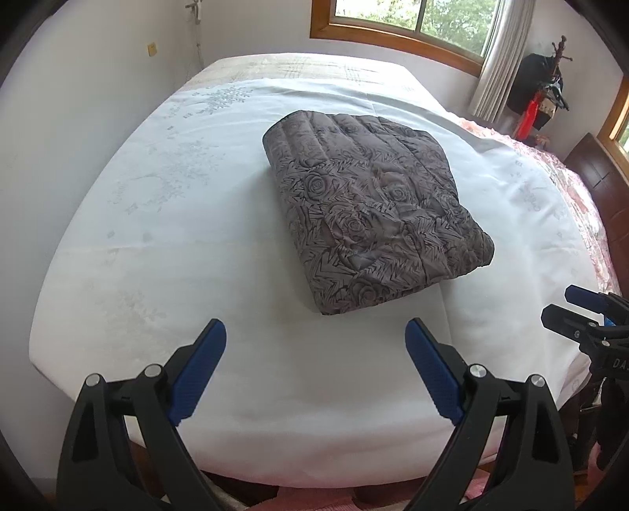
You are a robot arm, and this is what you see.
- Compare the surface at (393, 443) with the surface at (488, 305): which one is closer to the camera?
- Going with the surface at (393, 443).
- Compare the surface at (233, 232) with the surface at (445, 79): which one is closer to the camera?
- Going with the surface at (233, 232).
- Compare the surface at (212, 163) with the surface at (291, 401): which one is closer to the camera?
- Going with the surface at (291, 401).
